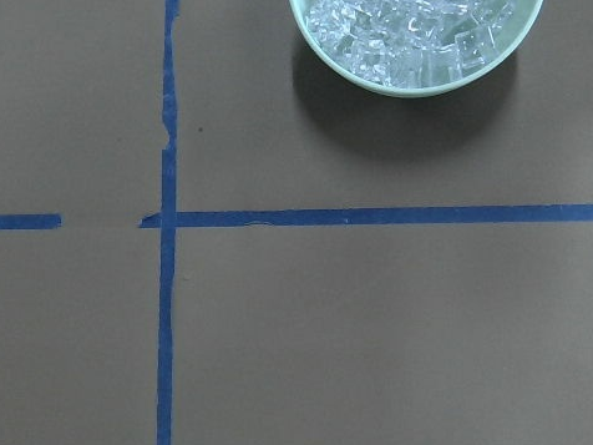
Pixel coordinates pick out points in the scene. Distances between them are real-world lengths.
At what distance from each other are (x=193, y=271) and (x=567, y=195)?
0.232m

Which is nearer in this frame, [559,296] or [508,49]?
[508,49]

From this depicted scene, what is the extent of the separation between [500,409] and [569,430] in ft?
0.133

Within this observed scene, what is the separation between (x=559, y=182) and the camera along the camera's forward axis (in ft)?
1.098

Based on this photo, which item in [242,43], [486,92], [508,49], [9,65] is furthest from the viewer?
[9,65]

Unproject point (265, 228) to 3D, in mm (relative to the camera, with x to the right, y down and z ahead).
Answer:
(-19, 4, 361)

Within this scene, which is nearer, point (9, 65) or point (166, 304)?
point (166, 304)

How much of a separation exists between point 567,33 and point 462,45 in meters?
0.079

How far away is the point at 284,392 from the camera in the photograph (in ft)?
1.152

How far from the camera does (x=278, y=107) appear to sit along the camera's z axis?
0.365 m

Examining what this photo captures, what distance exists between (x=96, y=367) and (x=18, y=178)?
0.134 meters

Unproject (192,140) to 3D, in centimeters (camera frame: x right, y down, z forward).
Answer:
(-6.6, -5.3, 37.2)

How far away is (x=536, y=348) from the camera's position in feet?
1.082

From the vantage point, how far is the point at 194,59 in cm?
37.6

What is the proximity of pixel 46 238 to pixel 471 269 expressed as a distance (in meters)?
0.271

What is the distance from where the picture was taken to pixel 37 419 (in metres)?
0.375

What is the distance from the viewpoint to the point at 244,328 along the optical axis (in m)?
0.358

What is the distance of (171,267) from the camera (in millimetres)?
368

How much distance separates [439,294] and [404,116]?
11.1 centimetres

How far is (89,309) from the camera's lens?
37.5 centimetres

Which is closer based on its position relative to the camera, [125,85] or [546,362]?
[546,362]

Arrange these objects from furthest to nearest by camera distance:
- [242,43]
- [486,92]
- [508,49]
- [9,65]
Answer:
[9,65]
[242,43]
[486,92]
[508,49]

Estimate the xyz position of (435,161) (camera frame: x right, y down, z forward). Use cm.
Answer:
(8.5, -3.7, 34.7)
